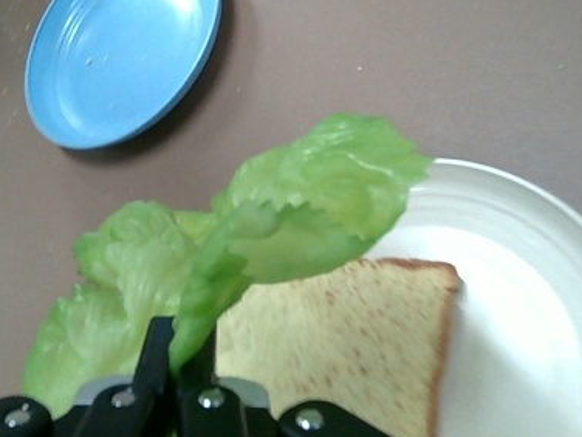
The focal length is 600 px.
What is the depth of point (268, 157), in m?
0.191
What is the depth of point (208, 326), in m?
0.145
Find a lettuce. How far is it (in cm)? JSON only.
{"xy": [305, 205], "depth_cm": 15.4}
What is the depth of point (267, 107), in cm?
40.8
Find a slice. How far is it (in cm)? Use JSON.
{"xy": [353, 337], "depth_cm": 29.2}
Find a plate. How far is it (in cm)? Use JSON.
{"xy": [559, 394], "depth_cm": 26.1}
